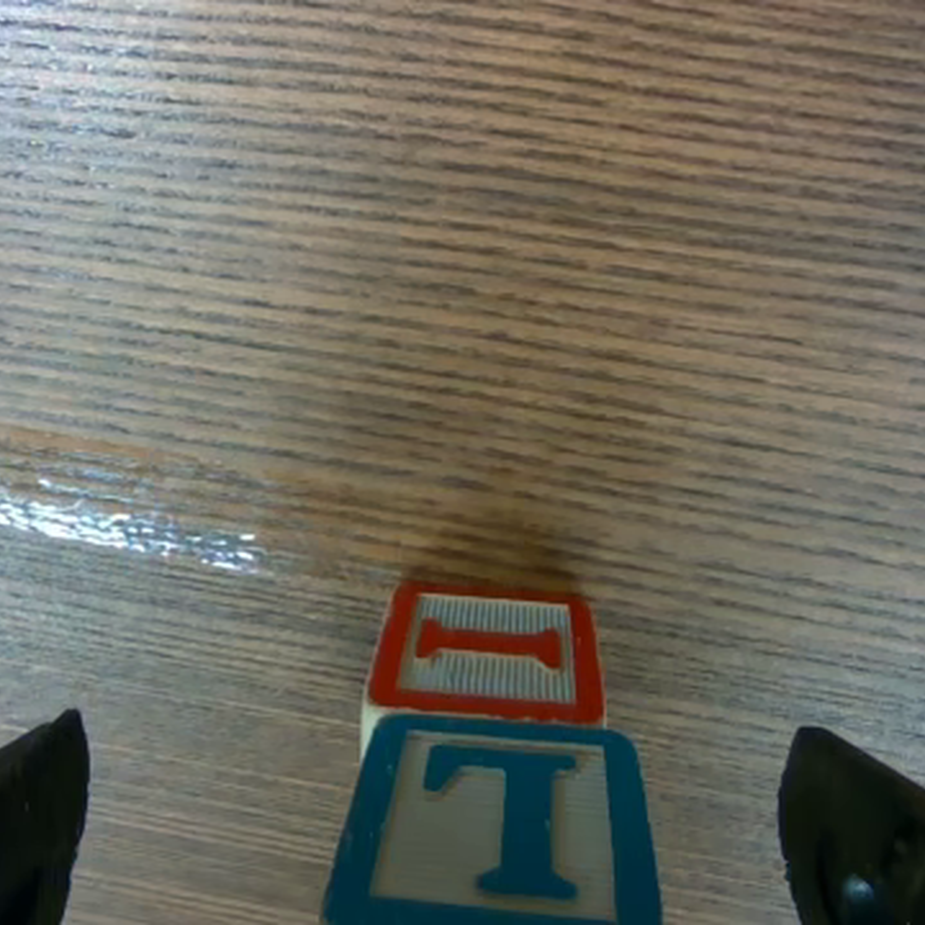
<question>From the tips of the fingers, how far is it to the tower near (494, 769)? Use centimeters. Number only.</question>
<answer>0.8</answer>
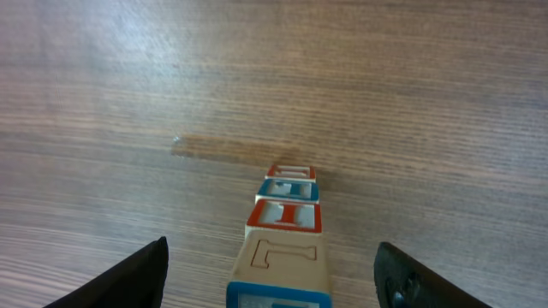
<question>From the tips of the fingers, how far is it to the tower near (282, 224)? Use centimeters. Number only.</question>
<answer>1.7</answer>
